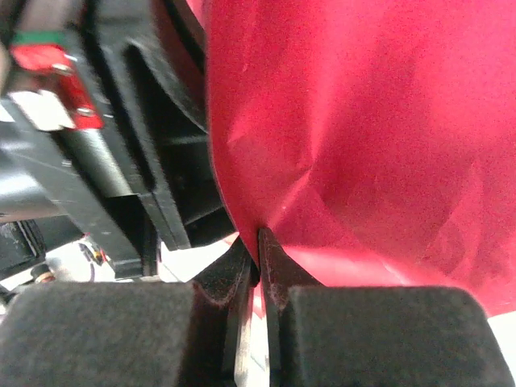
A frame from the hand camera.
How much approach distance remains between the fingertips and the red paper at pixel [363, 114]?
A: 2.2 centimeters
B: 1.2 centimeters
C: 3.9 centimeters
C

left or right to line up w/ the red paper at pixel [363, 114]?
A: right
B: left
A

